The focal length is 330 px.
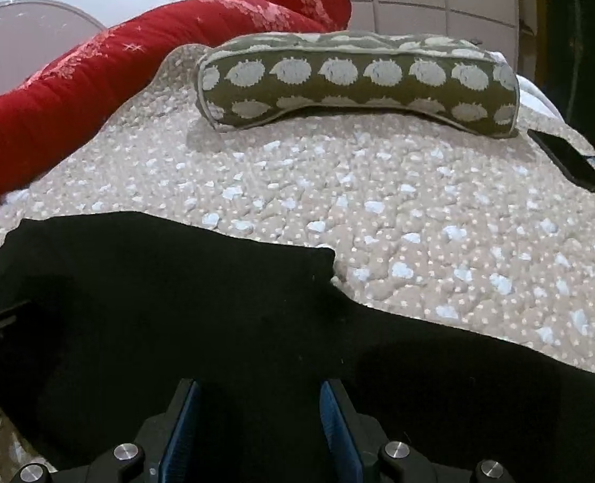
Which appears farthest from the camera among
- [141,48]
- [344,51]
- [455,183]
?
[141,48]

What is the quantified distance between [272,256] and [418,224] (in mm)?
107

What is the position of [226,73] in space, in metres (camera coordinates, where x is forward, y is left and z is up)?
(0.340, 0.073, 0.198)

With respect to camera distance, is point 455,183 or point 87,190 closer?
point 455,183

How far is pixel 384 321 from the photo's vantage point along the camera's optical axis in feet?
0.450

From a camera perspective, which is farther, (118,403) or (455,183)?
(455,183)

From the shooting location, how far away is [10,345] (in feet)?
0.458

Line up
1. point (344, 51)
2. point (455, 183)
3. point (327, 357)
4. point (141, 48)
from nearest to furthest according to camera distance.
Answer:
point (327, 357), point (455, 183), point (344, 51), point (141, 48)

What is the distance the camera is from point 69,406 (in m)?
0.117

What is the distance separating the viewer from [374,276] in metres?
0.180

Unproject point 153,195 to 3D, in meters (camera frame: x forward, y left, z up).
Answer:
(0.281, 0.129, 0.047)

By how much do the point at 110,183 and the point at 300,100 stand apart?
0.774 ft

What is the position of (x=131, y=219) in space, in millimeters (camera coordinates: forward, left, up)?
(192, 104, 18)

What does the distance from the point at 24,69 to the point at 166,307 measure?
1.597 metres

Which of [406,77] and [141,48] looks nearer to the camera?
[406,77]

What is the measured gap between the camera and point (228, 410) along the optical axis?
116 millimetres

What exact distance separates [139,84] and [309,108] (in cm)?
32.1

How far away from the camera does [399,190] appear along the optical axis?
248 mm

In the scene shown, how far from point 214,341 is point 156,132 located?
413 millimetres

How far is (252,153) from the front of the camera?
12.69 inches

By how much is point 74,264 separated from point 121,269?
44 mm

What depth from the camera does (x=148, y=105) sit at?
0.498 m

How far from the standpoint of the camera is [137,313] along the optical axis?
149 mm
